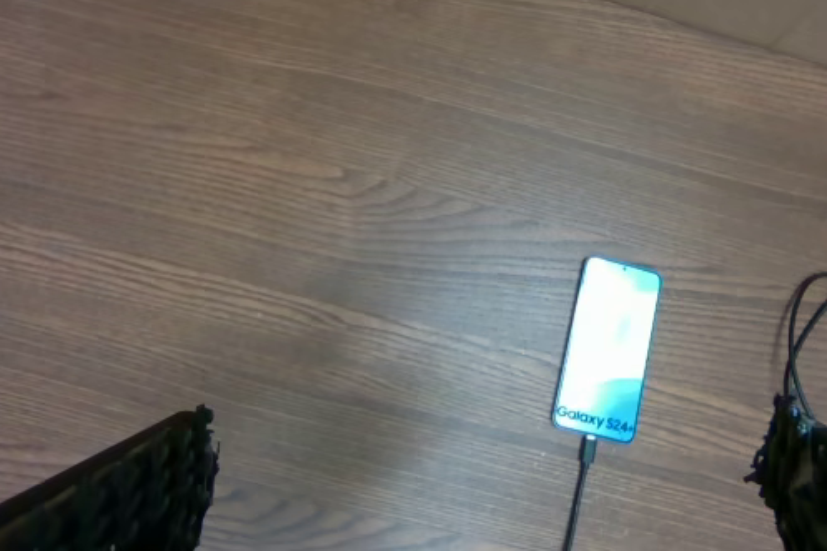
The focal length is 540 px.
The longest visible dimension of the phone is 6 inches.
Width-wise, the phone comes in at 3 inches.
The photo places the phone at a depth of 20 inches.
